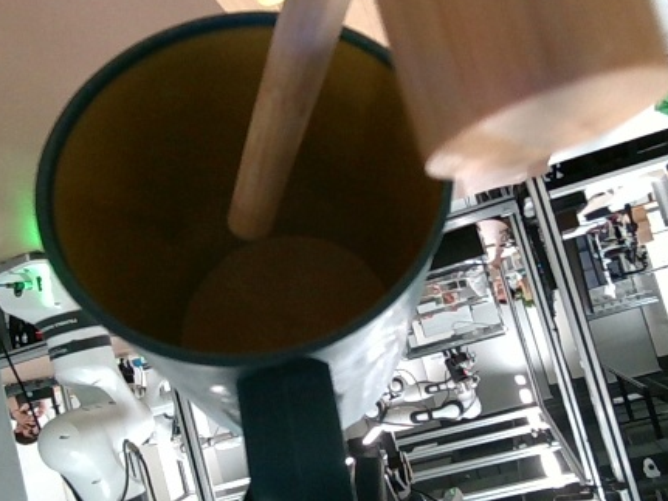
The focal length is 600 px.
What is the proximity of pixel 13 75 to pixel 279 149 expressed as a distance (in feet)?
1.734

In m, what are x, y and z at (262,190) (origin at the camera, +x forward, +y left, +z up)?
(0.122, 0.014, 0.012)

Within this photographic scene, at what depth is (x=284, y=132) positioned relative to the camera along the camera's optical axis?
0.109 metres

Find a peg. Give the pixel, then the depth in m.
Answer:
(295,81), 0.100 m

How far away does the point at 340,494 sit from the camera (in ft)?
0.338

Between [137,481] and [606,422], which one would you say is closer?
[137,481]

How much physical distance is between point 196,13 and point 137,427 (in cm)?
84.2

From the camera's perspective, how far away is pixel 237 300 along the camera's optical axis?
0.624 ft

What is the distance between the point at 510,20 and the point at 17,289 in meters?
1.238

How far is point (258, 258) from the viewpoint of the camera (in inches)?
7.74

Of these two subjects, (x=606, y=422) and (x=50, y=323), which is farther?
(x=606, y=422)

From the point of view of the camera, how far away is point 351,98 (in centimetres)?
14.2

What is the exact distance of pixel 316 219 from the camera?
7.38 inches

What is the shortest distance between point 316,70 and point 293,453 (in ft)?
0.212

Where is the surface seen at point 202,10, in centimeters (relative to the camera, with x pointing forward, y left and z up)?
(52.7, 11.2, 20.4)

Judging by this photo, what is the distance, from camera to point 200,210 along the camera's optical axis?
17.3 centimetres

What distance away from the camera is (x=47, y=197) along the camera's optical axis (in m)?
0.118

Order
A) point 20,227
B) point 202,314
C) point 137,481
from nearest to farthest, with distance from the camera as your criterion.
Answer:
1. point 202,314
2. point 20,227
3. point 137,481
